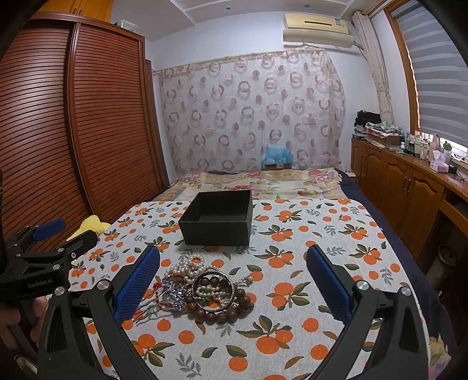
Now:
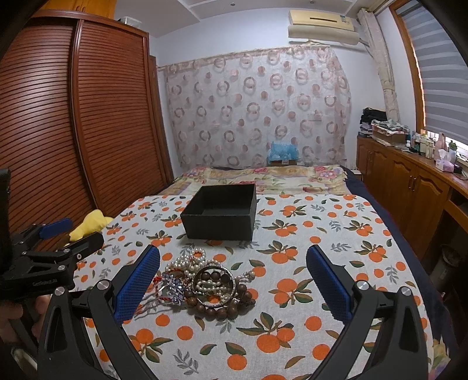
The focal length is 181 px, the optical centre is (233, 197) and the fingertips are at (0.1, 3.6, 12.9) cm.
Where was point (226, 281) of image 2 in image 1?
[225, 286]
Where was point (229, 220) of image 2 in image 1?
[226, 226]
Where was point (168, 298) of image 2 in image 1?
[168, 304]
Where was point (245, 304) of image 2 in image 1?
[243, 308]
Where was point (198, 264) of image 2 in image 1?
[197, 270]
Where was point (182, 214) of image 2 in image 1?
[180, 220]
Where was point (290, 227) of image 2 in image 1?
[286, 232]
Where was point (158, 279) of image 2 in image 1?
[158, 285]
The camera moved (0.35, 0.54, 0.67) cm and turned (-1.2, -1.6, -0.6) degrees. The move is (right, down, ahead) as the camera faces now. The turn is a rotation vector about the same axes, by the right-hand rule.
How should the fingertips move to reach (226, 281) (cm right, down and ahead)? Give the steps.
In image 1: (225, 286)
Lens distortion: small
Without the rotation = (225, 286) rotated by (1.2, 1.6, 0.6) degrees = (229, 281)
Disparity in x = 229 - 226 = 3 px, too small to triangulate
Estimated depth ≈ 23.2 cm
Right of the camera ≈ -0.9 cm
Down from the camera ≈ 11.7 cm
From the fingertips = (right, down, depth) - fingertips = (-0.9, 11.7, 23.2) - (0.1, 3.6, 12.9) = (-1.0, 8.1, 10.3) cm
Would the fingertips close on that exact spot? no
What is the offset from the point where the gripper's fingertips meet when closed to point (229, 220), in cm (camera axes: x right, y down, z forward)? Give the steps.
In image 1: (226, 226)
Lens distortion: small
Without the rotation = (226, 226) rotated by (1.2, 1.6, 0.6) degrees = (231, 222)
Disparity in x = 231 - 229 = 2 px, too small to triangulate
Estimated depth ≈ 30.2 cm
Right of the camera = (x - centre x) * depth / focal length = (229 - 233) * 30.2 / 181 = -0.7 cm
Down from the camera = (y - centre y) * depth / focal length = (220 - 197) * 30.2 / 181 = 3.8 cm
From the fingertips = (right, down, depth) - fingertips = (-0.7, 3.8, 30.2) - (0.1, 3.6, 12.9) = (-0.8, 0.2, 17.3) cm
Would the fingertips close on that exact spot? no
